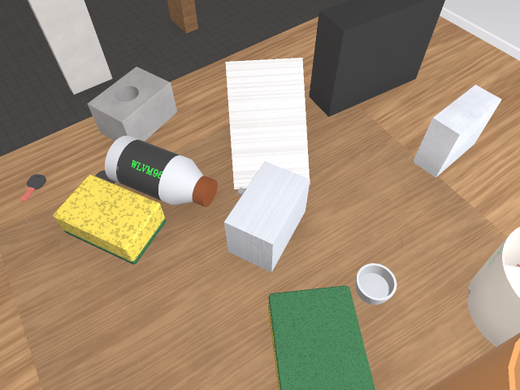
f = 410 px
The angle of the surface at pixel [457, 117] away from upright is 90°.
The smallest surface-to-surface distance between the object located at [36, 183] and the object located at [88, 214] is 65 mm.
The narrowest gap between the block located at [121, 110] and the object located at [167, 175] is 16 mm.
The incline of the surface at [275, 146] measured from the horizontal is 39°.
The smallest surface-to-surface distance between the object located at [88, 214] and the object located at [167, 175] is 9 mm.
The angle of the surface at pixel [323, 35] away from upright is 0°.
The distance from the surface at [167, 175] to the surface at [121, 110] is 117 mm.
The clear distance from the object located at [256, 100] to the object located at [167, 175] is 28 mm.
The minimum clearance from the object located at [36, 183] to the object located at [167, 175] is 84 mm.
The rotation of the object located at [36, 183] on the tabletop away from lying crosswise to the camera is 75°.
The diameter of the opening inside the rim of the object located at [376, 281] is 32 mm.
